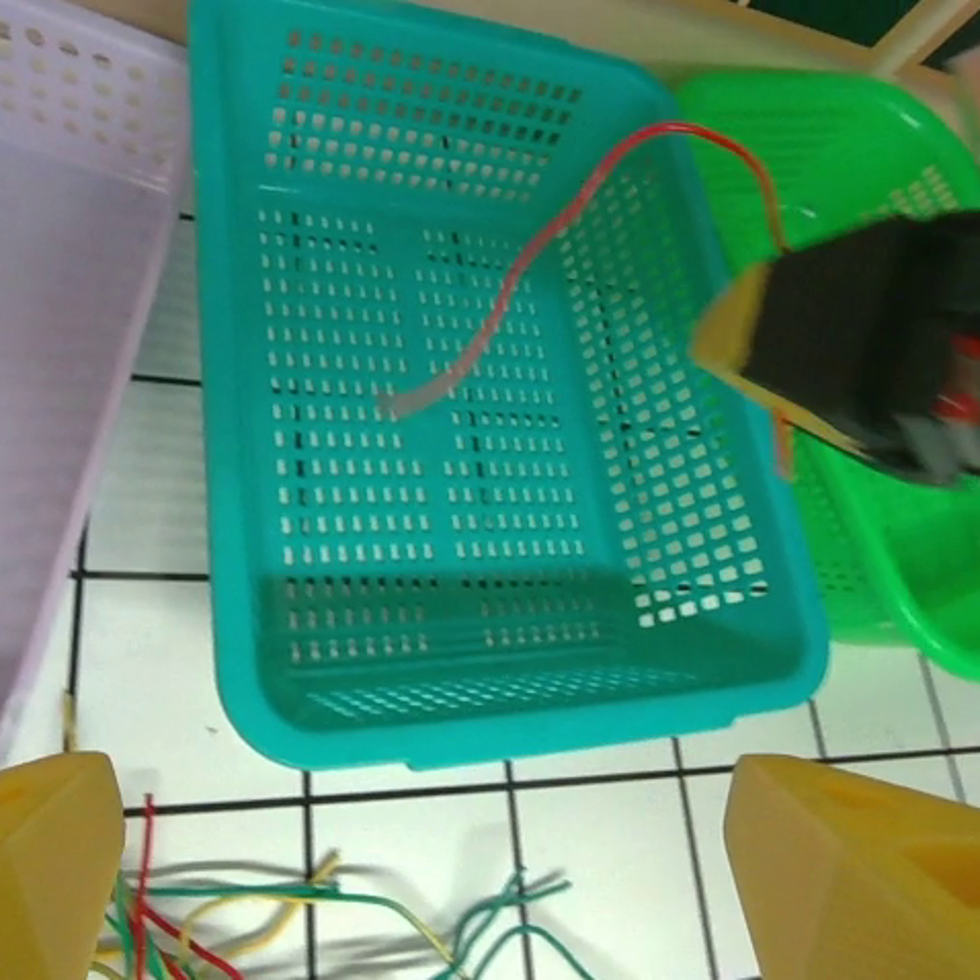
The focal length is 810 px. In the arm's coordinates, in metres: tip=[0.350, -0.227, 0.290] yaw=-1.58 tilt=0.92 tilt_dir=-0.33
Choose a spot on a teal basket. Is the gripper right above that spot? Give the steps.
Teal basket: at (519, 708)
Going straight down, the gripper lands at: (162, 821)
Gap right in the image ≈ 0.113 m
Gap up in the image ≈ 0.038 m
Image right, in the arm's axes = (cos(yaw), sin(yaw)) = (cos(-1.58), sin(-1.58)) = (-0.009, -1.000)
Image up, in the arm's axes = (-sin(yaw), cos(yaw)) = (1.000, -0.009)
Move = gap right × image right + gap up × image up = 0.113 × (-0.009, -1.000) + 0.038 × (1.000, -0.009) = (0.037, -0.113) m
Target = tip + move = (0.350, -0.227) + (0.037, -0.113) = (0.387, -0.340) m
Length of the move = √(0.037² + (-0.113)²) = 0.119 m
Lined up (within 0.02 m)? 0.119 ≥ 0.02, so no
